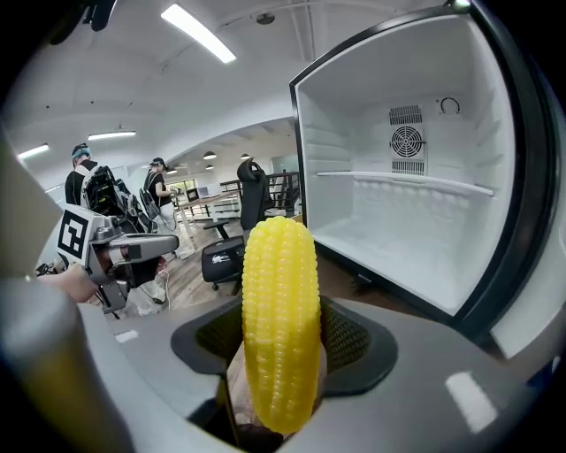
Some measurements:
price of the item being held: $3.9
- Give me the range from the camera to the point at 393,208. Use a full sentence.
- From the lens, the point at 393,208 is about 330 mm away.
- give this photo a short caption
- gripper holding corn by an open fridge
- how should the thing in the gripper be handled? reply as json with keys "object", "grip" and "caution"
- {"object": "corn cob", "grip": "hold it around the middle with gentle, even pressure", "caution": "don't squeeze too hard or let it slip"}
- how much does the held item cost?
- $3.9
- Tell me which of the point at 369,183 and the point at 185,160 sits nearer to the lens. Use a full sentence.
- Between the point at 369,183 and the point at 185,160, the one closer to the camera is the point at 369,183.
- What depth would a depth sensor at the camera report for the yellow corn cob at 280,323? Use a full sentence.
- The yellow corn cob at 280,323 lies at roughly 80 mm from the camera.
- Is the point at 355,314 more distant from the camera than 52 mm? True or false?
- True
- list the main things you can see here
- corn cob, gripper, open fridge, office chair, people, ceiling lights
